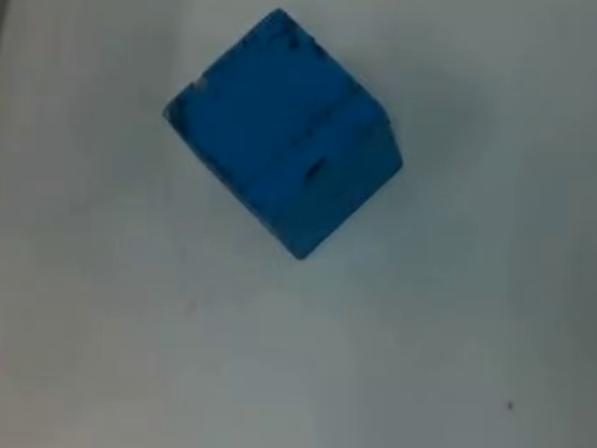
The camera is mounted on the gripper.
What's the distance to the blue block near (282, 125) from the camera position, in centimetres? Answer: 32.0 centimetres
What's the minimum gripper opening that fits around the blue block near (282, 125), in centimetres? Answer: 6.4 centimetres
